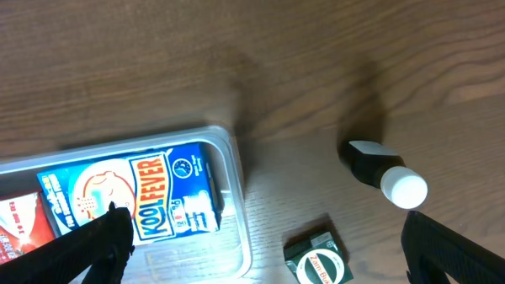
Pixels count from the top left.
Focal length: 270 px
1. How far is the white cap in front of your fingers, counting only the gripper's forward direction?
4.0 inches in the pointing direction.
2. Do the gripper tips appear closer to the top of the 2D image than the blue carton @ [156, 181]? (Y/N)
N.
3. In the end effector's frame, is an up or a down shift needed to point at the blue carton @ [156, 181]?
In the tool frame, pointing straight at the blue carton @ [156, 181] requires the gripper to move down.
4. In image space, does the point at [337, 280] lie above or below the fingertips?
The point at [337, 280] appears below the fingertips in the image.
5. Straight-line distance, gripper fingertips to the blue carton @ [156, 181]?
Roughly 8.9 inches.
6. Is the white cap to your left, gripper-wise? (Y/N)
N
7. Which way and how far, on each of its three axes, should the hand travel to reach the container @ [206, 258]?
Move 3.0 inches left, 8.5 inches down and 6.8 inches forward.
